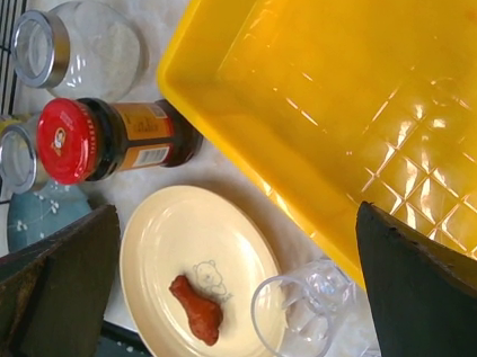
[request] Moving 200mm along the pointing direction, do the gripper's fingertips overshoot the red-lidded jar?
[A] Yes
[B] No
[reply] [A] Yes
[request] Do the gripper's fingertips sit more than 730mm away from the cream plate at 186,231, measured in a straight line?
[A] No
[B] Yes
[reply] [A] No
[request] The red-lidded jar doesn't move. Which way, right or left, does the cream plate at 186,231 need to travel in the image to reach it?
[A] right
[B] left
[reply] [B] left
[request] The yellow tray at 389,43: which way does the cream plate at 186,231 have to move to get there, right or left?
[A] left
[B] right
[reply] [B] right
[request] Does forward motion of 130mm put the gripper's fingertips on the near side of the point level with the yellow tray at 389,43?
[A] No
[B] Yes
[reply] [B] Yes
